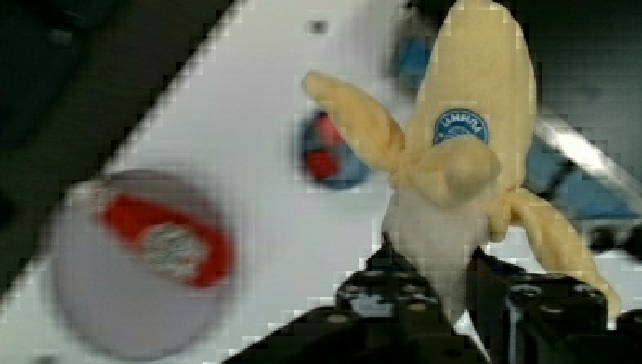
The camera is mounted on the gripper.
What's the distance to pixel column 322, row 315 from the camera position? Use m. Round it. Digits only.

0.11

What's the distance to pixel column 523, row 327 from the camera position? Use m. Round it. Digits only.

0.12

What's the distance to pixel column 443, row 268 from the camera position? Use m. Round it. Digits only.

0.16

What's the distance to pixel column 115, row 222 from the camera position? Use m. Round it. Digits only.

0.57

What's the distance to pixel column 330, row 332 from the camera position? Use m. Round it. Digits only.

0.10

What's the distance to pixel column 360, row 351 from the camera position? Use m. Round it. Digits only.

0.11

